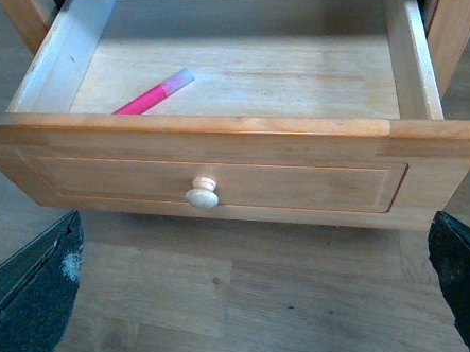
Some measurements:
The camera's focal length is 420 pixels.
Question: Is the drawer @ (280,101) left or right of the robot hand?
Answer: right

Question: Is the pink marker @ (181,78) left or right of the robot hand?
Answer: left

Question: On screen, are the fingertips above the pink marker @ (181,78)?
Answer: no

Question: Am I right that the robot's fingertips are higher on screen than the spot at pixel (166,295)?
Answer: yes

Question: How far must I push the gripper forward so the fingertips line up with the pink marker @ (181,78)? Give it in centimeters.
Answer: 33.7

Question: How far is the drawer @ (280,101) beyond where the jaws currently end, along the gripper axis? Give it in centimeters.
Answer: 30.0

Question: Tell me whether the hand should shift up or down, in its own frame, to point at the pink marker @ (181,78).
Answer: down

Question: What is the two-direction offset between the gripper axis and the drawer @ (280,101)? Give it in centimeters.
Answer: right: 5.7 and down: 11.8

